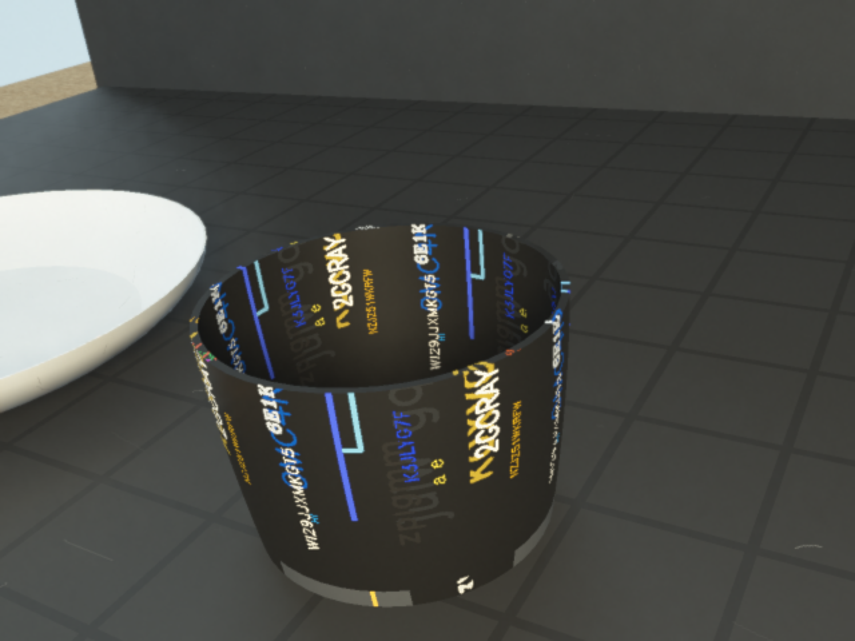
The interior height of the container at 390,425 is 8 centimeters.
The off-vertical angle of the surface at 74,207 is 36 deg.
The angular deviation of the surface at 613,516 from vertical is 90 deg.
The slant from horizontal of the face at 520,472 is 85 deg.
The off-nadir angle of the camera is 63 deg.
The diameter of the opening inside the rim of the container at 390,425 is 11 centimeters.
